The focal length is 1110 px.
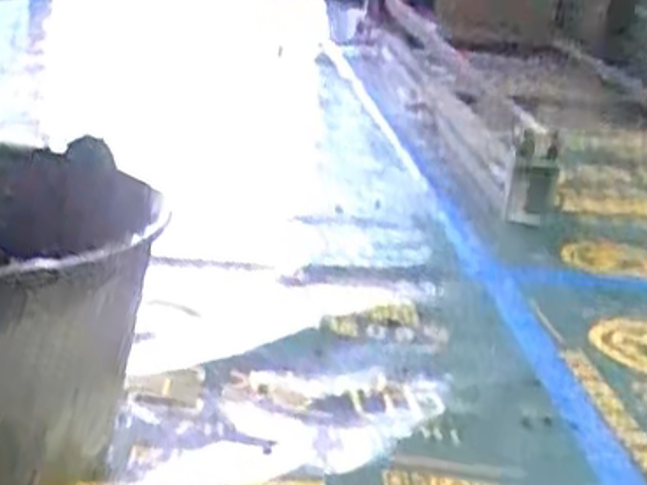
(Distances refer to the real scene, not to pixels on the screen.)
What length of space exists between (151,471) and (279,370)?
0.252 metres

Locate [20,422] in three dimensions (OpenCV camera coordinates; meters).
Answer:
(-0.264, 0.158, 0.948)

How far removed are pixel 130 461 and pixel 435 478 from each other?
29.3 centimetres

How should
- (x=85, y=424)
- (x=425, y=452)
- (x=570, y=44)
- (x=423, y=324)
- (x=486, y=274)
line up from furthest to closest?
(x=570, y=44), (x=486, y=274), (x=423, y=324), (x=425, y=452), (x=85, y=424)

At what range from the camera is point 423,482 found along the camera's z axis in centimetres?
105.9

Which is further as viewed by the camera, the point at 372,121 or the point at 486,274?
the point at 372,121

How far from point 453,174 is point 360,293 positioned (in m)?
0.781

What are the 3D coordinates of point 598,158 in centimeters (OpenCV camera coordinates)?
(54.6, -16.8, 226.6)

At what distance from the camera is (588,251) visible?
73.07 inches

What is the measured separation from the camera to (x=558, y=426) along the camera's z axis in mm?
1209

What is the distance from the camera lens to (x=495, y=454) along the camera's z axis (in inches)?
44.56

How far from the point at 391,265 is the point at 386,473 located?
1.948 ft

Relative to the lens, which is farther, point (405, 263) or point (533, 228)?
point (533, 228)

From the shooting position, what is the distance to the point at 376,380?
122.0 cm

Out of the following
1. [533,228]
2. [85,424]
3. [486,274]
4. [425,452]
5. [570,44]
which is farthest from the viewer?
[570,44]

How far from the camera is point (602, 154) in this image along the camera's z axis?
2266 millimetres

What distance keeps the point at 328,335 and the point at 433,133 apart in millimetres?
986

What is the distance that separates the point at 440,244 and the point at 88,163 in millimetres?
706

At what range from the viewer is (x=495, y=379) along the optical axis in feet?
4.091

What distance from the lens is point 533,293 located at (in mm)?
1492

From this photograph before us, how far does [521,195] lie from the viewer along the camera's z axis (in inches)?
76.07

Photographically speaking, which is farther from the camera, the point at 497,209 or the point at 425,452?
the point at 497,209

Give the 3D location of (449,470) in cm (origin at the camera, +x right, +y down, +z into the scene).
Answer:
(12.2, 22.1, 108.7)
